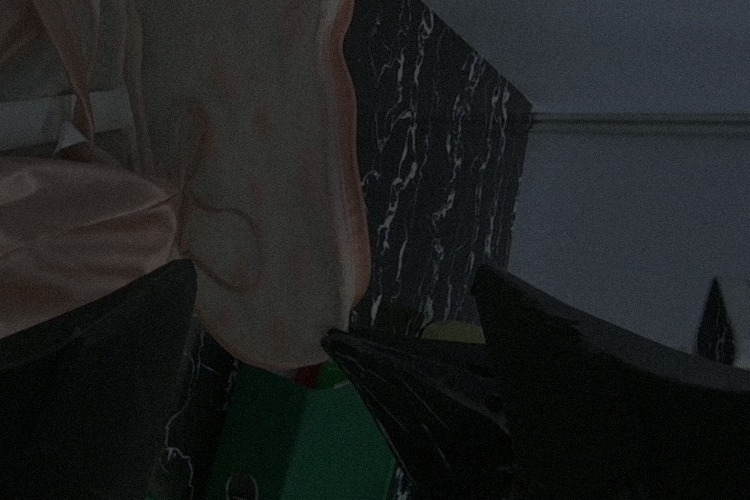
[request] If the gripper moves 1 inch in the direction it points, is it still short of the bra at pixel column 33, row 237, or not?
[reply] yes
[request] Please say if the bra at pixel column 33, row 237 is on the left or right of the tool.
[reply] left
